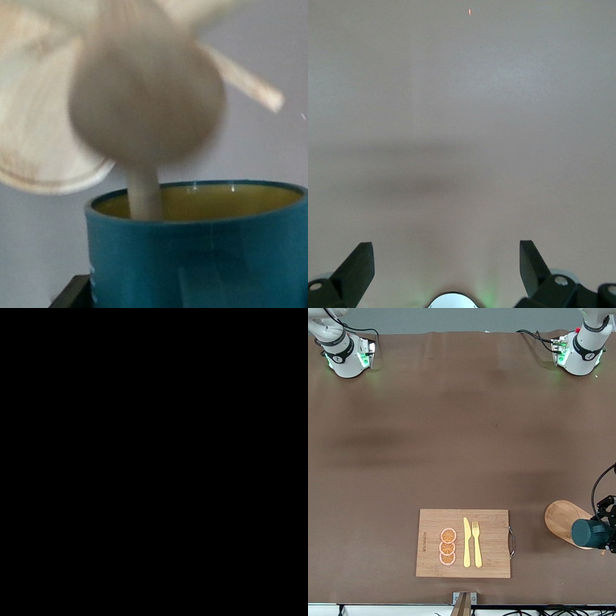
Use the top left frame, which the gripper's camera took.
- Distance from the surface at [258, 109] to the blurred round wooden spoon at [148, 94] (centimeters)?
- 33.6cm.
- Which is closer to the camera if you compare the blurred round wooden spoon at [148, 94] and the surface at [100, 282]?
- The blurred round wooden spoon at [148, 94].
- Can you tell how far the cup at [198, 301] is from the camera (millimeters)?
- 105mm.
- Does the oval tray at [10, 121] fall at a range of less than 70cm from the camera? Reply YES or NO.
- YES.
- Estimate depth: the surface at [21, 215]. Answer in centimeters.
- 40.3cm.
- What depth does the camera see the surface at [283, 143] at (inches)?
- 15.7in.
